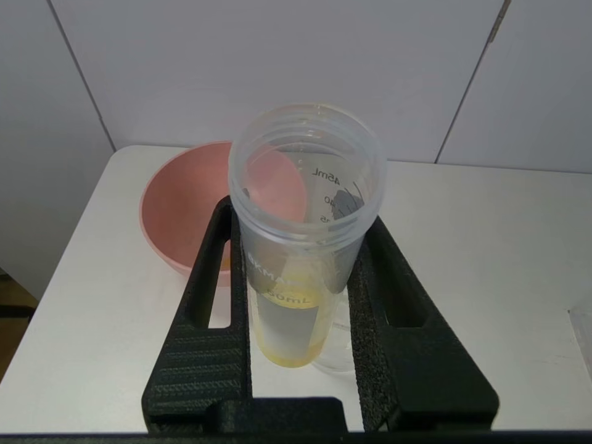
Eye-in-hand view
### Let me know the depth of point (432, 155). Tell me briefly.
47.3 cm or so.

### How far into the scene is point (485, 404), counting from the camera? Tell me briefly.
6.6 cm.

### Say the depth of point (252, 97). Answer in a sentence.
It's 42.2 cm away.

### camera to point (559, 402) longer than camera to point (307, 311)? Answer yes or no.
Yes

### Checking: how far is point (566, 64) from my camera right now? Answer in a sentence.
The camera is 37.6 cm from point (566, 64).

### What is the depth value of point (190, 211)? Tell me briefly.
40.1 cm from the camera.

### In three-dimensional space, how far apart are point (307, 311) and point (485, 404)? Tell me briefly.
Just about 5.9 cm.

